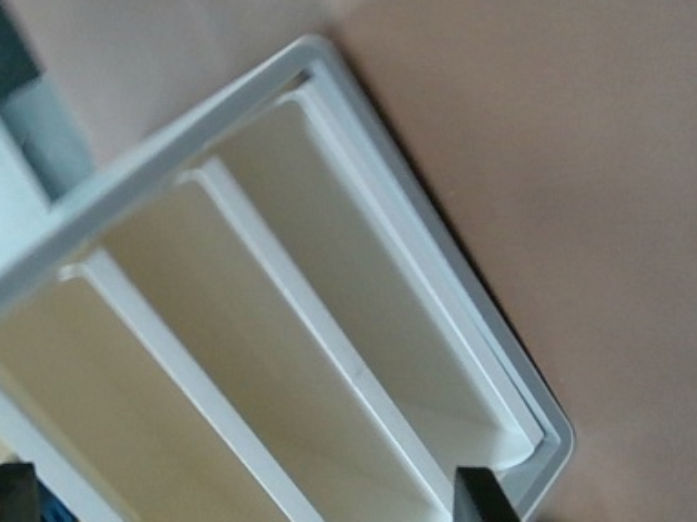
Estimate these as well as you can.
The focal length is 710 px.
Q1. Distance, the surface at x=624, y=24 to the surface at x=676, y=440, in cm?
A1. 22.1

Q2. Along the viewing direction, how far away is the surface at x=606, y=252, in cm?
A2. 31.8

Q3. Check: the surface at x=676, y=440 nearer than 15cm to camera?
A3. Nope.

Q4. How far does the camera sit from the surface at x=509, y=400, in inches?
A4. 16.3

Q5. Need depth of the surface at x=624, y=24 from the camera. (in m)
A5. 0.243

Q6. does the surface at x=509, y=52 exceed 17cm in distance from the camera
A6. Yep.

